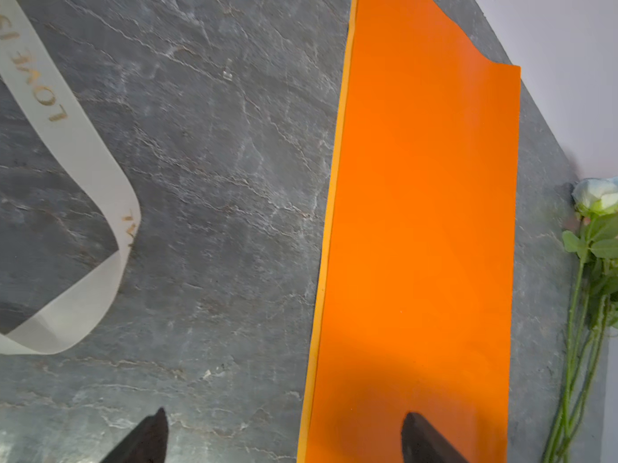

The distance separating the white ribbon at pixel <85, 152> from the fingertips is 166 mm.
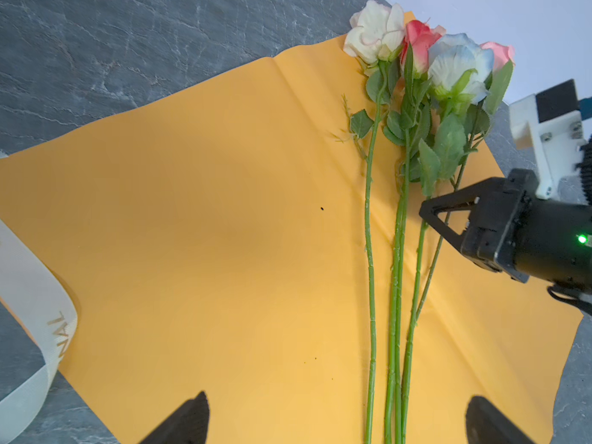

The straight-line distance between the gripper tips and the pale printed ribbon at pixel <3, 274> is 226 mm.
